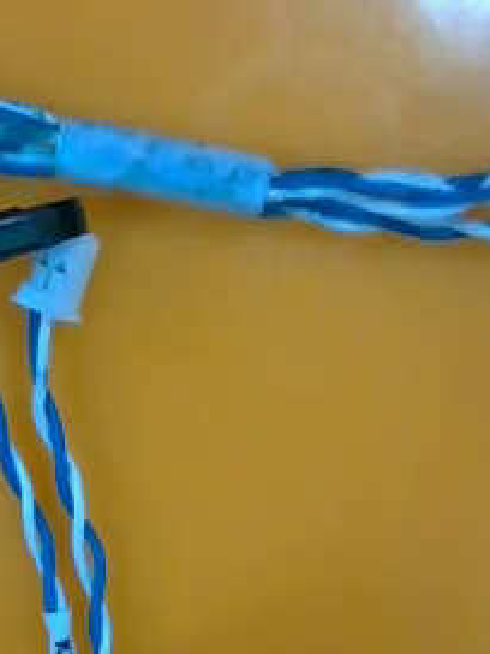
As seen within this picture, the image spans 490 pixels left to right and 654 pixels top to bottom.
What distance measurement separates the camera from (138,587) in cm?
9.3

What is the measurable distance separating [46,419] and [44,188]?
0.02 m

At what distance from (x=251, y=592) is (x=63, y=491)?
22mm

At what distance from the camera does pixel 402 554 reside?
0.316 feet

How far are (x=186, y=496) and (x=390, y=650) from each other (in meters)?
0.03

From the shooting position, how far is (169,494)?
93 millimetres

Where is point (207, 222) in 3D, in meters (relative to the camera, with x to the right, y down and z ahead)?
(-0.004, -0.010, 0.093)

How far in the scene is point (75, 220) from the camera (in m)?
0.09

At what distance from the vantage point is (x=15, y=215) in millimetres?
85

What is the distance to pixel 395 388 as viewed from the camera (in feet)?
0.31

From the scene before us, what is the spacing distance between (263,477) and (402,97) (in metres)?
0.04

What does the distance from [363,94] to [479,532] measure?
0.144ft

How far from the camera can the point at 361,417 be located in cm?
9.5

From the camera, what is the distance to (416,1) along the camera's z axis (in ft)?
0.31

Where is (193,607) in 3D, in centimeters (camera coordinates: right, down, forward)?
(-0.5, 2.8, 9.4)

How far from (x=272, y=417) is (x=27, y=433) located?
0.02 m

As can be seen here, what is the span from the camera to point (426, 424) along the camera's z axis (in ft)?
0.32

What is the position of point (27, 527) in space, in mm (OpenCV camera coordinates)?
(-21, 20, 91)
